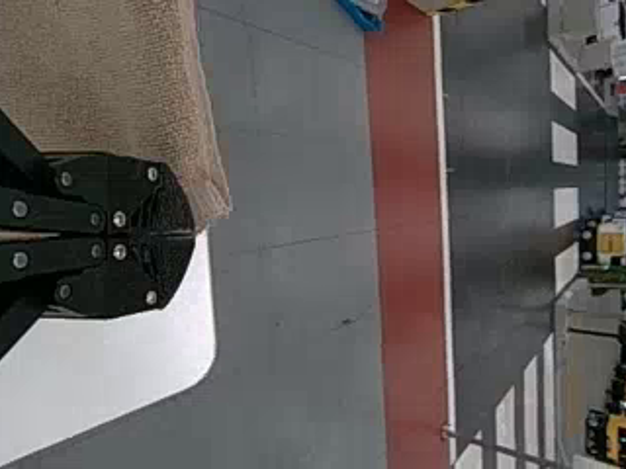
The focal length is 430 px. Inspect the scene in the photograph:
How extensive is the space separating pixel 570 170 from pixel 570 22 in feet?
7.347

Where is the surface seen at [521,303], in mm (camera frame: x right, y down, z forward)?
(2223, 741, 4396)

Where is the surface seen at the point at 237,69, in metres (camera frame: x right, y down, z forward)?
(-0.265, -0.586, 1.516)

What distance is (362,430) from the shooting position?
2.131 m

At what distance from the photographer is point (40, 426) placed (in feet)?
1.185

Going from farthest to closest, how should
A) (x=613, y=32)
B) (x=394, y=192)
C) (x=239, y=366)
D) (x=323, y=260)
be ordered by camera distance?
(x=613, y=32), (x=394, y=192), (x=323, y=260), (x=239, y=366)

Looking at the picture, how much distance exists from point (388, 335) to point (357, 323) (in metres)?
0.319

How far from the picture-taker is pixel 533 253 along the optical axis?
4.786m

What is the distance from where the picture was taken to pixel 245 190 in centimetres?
154.7

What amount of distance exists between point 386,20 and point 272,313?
1708mm

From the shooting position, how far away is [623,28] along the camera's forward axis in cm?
764.1

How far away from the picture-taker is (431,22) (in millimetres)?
2724

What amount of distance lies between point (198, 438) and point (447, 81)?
2.666 meters

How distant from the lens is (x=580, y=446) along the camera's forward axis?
22.704 feet

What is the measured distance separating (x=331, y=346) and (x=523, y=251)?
3341 millimetres

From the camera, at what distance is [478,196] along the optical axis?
3.393 metres

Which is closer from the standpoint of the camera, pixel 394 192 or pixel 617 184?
pixel 394 192

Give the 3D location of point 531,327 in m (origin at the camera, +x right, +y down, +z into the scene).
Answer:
(2.509, 1.070, 4.730)

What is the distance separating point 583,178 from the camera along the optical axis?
764.4 centimetres

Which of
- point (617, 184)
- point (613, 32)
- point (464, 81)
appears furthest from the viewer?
point (617, 184)

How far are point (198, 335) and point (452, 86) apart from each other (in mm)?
2995

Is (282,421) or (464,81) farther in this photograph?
(464,81)

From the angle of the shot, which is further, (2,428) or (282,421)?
(282,421)
